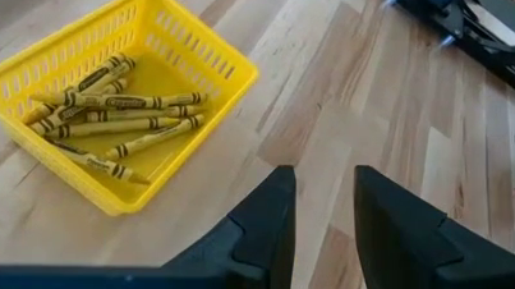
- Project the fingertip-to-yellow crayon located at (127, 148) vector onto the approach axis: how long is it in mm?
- 166 millimeters.
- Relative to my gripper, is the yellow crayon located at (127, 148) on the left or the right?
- Left.
